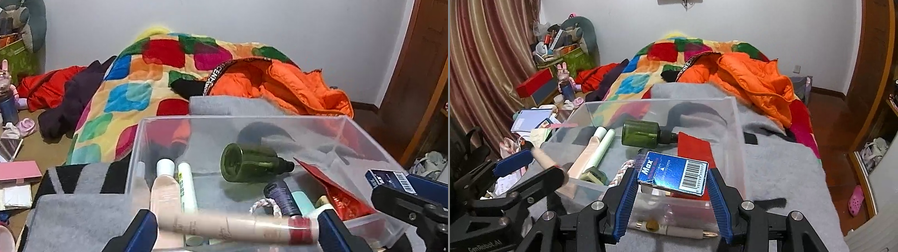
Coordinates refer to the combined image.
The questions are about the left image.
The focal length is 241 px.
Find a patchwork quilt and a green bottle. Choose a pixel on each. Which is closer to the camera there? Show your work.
Patchwork quilt: pixel (159, 72), depth ≈ 70.3 cm
Green bottle: pixel (253, 162), depth ≈ 25.3 cm
Depths: 25.3 < 70.3
Closer: green bottle
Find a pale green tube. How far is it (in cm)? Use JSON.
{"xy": [189, 188], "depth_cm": 24.3}
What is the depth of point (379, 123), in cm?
216.5
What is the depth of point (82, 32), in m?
1.311
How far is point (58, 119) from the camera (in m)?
0.650
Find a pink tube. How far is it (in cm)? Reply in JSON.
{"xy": [165, 194], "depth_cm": 23.5}
